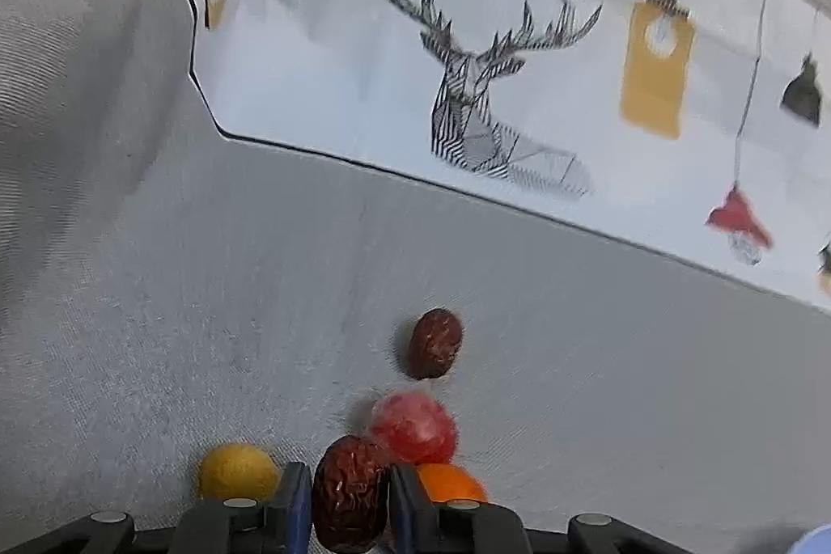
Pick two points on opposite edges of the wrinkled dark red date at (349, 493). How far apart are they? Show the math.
Real size ≈ 3.0 cm
Opposite edges: (348, 553), (350, 435)
Size in pixels = √((350 − 348)² + (553 − 435)²) = 118 px
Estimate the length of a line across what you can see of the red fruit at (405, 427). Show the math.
Real size ≈ 3.2 cm
Opposite edges: (369, 427), (456, 427)
Size in pixels = 456 − 369 = 87 px
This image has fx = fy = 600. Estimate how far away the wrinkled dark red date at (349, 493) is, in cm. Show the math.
Depth = focal length × real size ÷ size in pixels = 600 × 3.0 ÷ 118 = 15.3 cm
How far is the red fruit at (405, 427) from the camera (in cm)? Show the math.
Depth = focal length × real size ÷ size in pixels = 600 × 3.2 ÷ 87 = 22.1 cm
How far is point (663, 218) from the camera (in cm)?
41.4
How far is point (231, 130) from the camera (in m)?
0.343
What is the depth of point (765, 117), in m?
0.428
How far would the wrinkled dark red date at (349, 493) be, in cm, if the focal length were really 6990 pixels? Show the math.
Depth = focal length × real size ÷ size in pixels = 6990 × 3.0 ÷ 118 = 177.7 cm
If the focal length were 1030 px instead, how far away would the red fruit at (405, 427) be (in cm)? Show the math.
Depth = focal length × real size ÷ size in pixels = 1030 × 3.2 ÷ 87 = 37.9 cm
